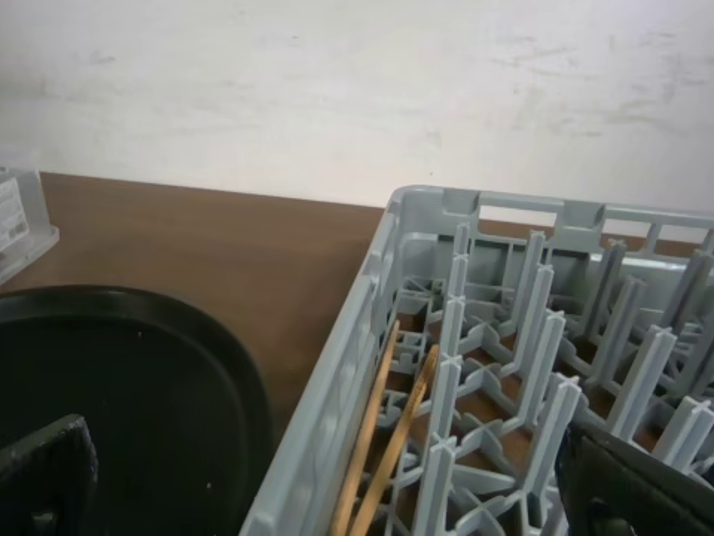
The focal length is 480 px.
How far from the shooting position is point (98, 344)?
0.372m

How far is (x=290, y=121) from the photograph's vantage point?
618mm

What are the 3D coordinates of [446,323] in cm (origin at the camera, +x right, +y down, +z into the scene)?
(6.0, 3.8, 33.3)

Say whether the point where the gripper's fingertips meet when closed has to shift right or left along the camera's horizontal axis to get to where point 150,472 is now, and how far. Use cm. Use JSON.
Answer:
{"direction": "left", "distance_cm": 11.4}

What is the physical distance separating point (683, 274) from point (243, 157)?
0.511 metres

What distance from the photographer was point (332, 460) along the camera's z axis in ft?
0.739

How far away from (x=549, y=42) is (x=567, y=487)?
1.755 ft

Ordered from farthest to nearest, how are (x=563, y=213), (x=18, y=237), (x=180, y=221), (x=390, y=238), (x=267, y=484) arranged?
(x=180, y=221)
(x=18, y=237)
(x=563, y=213)
(x=390, y=238)
(x=267, y=484)

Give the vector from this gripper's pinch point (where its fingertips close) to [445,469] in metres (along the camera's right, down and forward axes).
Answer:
(0.044, 0.048, 0.105)

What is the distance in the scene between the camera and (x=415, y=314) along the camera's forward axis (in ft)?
1.369

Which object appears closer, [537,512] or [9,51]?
[537,512]

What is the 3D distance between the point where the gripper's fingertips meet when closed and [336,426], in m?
0.142

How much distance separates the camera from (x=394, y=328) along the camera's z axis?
0.380 meters

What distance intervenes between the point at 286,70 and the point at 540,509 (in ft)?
1.732

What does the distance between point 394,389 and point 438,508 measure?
123mm

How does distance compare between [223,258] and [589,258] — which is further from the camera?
[223,258]

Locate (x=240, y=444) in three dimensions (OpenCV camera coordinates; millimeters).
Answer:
(-73, 109, 294)

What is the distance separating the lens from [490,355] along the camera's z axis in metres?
0.373

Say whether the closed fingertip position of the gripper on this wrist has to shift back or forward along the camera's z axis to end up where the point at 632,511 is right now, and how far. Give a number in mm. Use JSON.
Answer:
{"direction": "back", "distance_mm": 18}

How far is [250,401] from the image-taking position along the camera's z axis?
0.313 meters

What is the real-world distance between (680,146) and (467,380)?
1.320ft

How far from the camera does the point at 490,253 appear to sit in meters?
0.434

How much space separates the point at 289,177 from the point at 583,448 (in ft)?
1.974

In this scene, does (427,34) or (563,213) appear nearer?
(563,213)

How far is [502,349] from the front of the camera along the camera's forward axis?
365mm

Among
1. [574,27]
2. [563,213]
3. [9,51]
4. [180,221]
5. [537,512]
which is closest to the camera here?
[537,512]

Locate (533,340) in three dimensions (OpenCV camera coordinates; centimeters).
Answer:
(12.1, 5.0, 34.5)
